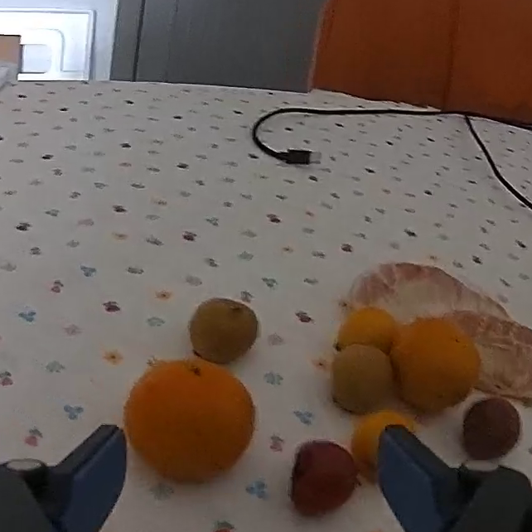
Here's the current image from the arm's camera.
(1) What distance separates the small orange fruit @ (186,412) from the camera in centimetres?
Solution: 19.1 cm
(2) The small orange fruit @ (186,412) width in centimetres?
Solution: 4.2 cm
